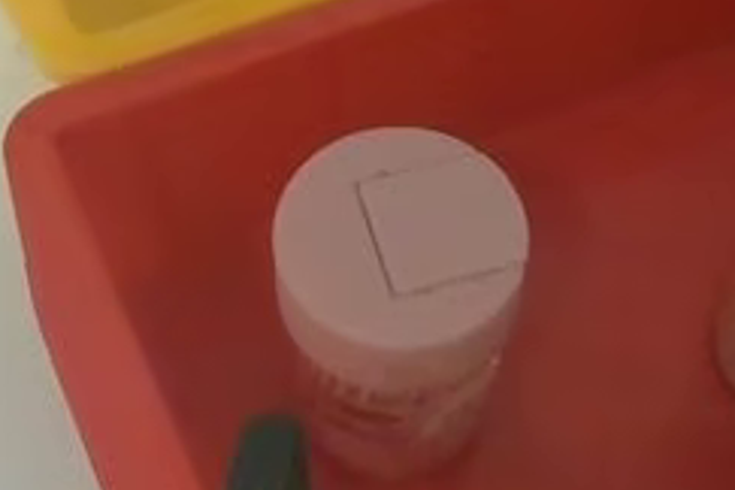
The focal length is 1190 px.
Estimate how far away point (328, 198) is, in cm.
23.0
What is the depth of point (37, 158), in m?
0.244
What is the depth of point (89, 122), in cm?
25.1
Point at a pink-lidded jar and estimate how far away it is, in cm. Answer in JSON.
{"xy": [400, 243], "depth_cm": 22.6}
